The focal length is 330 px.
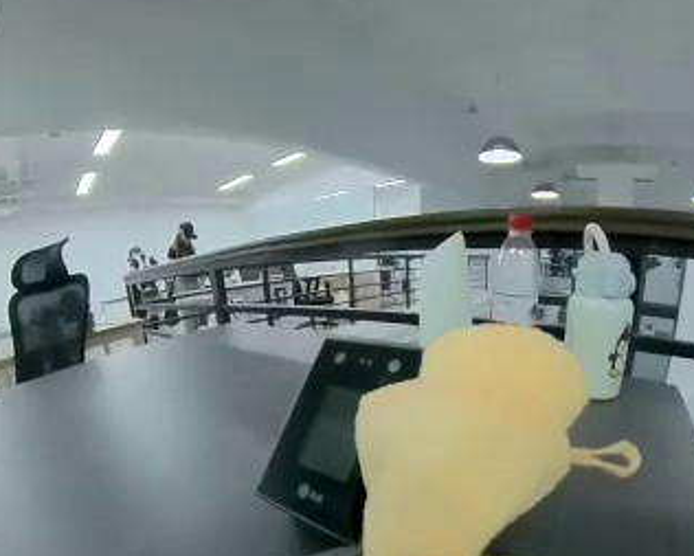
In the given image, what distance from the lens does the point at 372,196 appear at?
6.578 m

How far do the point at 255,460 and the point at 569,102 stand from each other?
5.422 m

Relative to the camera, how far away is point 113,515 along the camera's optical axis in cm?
22.1

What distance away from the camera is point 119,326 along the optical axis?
158.2 cm

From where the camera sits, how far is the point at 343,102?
3.889 meters

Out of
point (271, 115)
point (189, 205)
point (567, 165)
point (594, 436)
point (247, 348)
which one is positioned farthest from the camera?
point (189, 205)

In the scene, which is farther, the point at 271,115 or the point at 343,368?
the point at 271,115

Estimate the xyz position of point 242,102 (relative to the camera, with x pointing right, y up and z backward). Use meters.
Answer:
(-1.005, 1.693, -3.217)

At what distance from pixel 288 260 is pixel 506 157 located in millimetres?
3574

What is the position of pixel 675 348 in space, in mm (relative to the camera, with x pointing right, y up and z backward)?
(591, -84, -421)

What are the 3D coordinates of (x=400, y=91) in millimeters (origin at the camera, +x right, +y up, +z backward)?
(605, 2438, -4275)

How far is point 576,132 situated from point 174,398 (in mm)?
6089

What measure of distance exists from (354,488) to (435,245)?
25.30 inches

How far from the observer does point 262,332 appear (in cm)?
94.0

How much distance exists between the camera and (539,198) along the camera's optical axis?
5815 millimetres

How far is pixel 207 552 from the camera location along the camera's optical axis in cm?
17.6

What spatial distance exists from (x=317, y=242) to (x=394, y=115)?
13.288 feet

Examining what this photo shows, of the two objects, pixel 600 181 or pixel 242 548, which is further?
pixel 600 181

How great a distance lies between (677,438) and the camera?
21.7 cm

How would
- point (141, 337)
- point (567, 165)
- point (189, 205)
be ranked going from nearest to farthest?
point (141, 337) → point (567, 165) → point (189, 205)

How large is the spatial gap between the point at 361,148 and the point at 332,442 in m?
4.511

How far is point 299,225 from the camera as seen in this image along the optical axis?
7.590 metres

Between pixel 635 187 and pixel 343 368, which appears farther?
pixel 635 187
